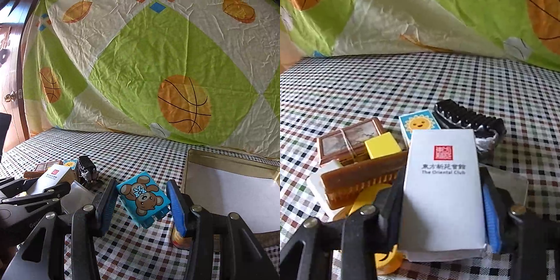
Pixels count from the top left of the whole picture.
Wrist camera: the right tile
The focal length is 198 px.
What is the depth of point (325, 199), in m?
0.120
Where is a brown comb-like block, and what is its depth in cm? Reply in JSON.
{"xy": [358, 183], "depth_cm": 11.5}
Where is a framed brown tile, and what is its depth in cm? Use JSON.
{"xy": [348, 139], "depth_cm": 17.8}
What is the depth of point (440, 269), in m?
0.109
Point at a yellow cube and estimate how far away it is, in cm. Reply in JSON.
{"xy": [383, 146], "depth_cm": 15.9}
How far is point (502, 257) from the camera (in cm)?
11.6
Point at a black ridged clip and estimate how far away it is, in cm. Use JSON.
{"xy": [468, 118], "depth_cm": 16.9}
